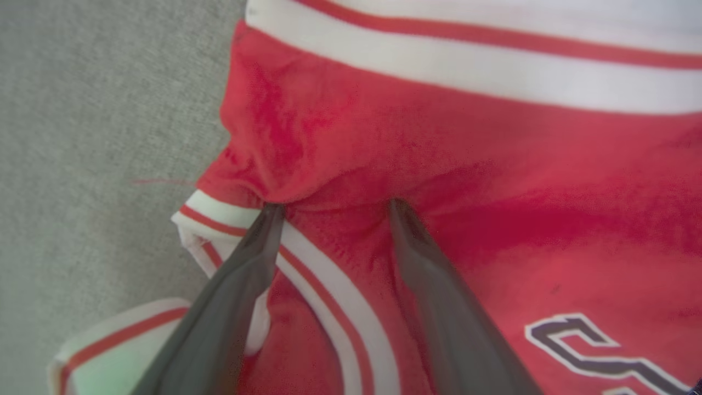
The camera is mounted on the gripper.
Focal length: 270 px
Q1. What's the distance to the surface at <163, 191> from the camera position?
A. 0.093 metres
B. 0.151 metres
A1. A. 0.093 metres

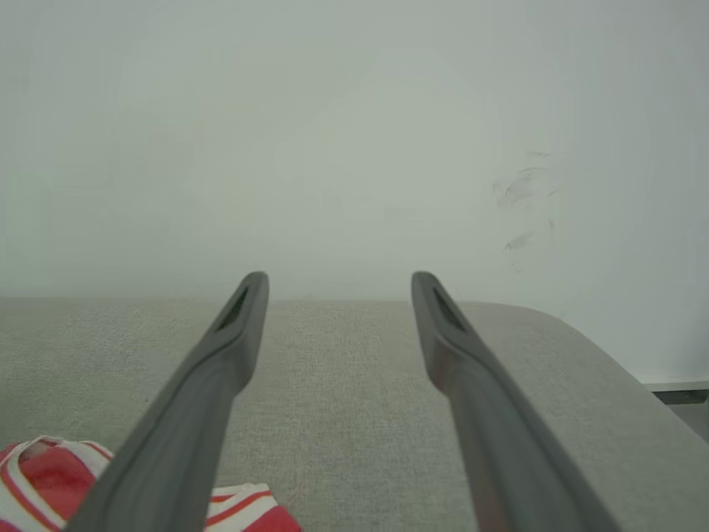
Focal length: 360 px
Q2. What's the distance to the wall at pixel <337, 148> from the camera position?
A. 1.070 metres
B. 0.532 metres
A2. B. 0.532 metres

